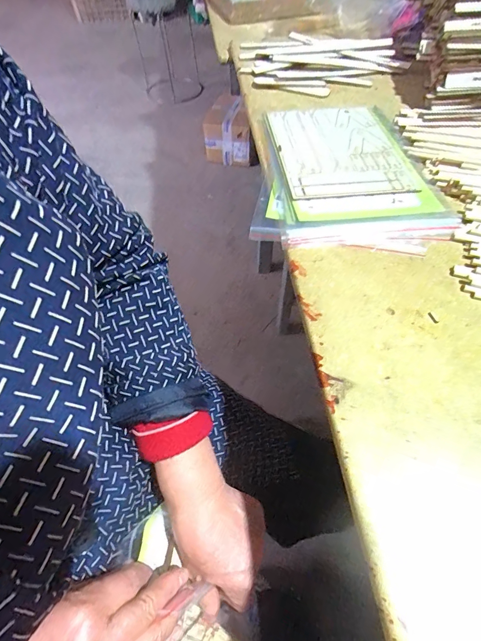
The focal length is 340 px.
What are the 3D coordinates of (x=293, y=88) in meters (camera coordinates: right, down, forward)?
(0.077, -0.334, 0.488)

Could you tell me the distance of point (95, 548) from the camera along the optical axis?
0.860 feet

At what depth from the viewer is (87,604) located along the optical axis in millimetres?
217

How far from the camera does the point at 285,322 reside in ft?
3.516

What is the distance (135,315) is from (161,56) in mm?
2286

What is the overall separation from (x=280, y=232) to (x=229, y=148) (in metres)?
1.352

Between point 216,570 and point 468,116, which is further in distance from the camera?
point 468,116

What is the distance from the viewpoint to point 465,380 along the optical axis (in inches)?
9.16

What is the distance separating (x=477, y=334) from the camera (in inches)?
10.01

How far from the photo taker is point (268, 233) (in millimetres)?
317

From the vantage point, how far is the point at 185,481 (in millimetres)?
295

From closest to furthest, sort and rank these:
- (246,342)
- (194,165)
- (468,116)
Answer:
(468,116) < (246,342) < (194,165)

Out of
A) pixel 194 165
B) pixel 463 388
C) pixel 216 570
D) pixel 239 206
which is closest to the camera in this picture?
pixel 463 388

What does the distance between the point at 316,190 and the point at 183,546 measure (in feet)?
1.149

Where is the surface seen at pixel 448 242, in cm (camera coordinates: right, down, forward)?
(19.0, -7.1, 31.0)

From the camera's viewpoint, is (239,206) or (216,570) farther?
(239,206)

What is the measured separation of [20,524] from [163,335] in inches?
7.31

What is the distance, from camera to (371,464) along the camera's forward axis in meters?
0.204

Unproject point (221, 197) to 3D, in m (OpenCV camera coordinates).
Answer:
(-0.081, -0.519, 1.435)

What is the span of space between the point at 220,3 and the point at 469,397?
88.2 cm

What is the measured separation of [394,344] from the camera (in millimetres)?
250

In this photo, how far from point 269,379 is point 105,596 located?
85.1 cm

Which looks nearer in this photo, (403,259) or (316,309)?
(316,309)
